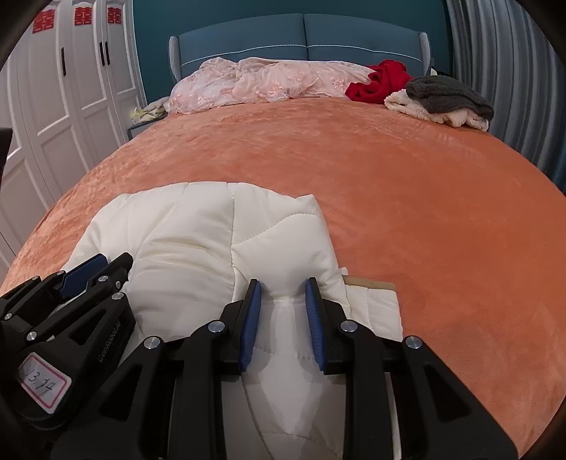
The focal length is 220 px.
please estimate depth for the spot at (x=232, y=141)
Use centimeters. 44.3
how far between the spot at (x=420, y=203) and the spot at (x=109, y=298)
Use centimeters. 30.7
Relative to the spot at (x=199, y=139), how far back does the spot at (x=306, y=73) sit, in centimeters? 36.6
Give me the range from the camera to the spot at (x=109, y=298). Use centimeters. 7.8
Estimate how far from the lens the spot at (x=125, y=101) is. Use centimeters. 115.1
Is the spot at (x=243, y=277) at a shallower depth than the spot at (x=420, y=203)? Yes.
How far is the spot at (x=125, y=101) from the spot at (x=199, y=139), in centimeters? 143.7
